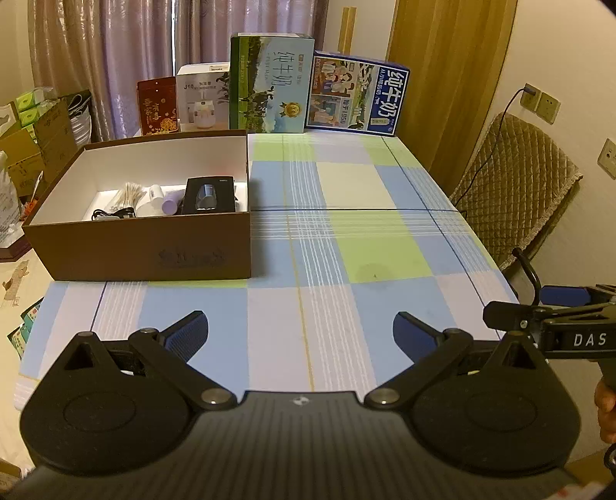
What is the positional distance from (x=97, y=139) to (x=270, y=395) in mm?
1929

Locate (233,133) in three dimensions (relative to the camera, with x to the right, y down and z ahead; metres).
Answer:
(-0.122, -0.199, 0.483)

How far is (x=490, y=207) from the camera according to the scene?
0.880 m

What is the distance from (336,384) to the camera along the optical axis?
299mm

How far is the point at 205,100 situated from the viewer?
63.5 centimetres

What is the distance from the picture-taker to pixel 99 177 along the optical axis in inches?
18.76

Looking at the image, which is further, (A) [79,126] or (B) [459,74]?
(A) [79,126]

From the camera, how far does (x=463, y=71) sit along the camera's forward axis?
75.8 cm

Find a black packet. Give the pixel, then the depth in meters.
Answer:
(208, 194), 0.419 meters

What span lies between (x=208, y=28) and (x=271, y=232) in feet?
4.512

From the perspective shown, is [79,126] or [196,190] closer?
[196,190]

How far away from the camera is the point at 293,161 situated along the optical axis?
25.30 inches

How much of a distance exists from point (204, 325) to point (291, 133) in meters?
0.712

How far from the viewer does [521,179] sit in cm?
73.2

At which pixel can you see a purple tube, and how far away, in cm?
[170,202], 42.9 cm

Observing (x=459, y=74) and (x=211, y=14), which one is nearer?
(x=459, y=74)

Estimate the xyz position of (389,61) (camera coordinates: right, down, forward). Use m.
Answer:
(0.273, -0.566, 0.729)

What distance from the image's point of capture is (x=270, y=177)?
0.586 meters

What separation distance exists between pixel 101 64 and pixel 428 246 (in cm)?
178.5

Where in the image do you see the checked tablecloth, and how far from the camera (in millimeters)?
(347, 238), 480 millimeters

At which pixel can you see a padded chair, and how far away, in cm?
[516, 184], 75.4 cm

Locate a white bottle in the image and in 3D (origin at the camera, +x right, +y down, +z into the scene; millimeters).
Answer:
[152,197], at (-268, -83, 465)

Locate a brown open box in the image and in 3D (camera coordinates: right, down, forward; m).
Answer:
[146,249], at (-0.196, 0.007, 0.327)
